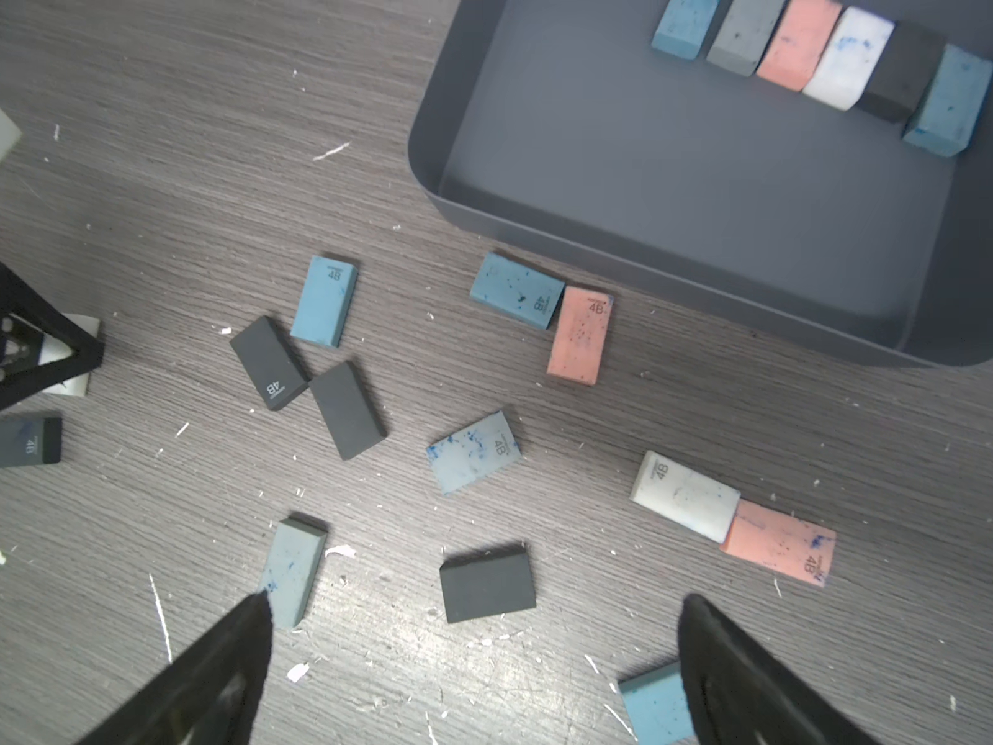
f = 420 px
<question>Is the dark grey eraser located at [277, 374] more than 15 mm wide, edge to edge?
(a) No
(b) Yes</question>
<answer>(b) Yes</answer>
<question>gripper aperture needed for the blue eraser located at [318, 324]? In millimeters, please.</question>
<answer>26 mm</answer>
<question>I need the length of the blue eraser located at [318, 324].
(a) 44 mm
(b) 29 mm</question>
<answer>(a) 44 mm</answer>
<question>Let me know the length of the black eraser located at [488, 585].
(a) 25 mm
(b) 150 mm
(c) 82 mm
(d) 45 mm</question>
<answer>(d) 45 mm</answer>
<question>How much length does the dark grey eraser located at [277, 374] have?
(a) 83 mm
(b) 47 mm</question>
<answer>(b) 47 mm</answer>
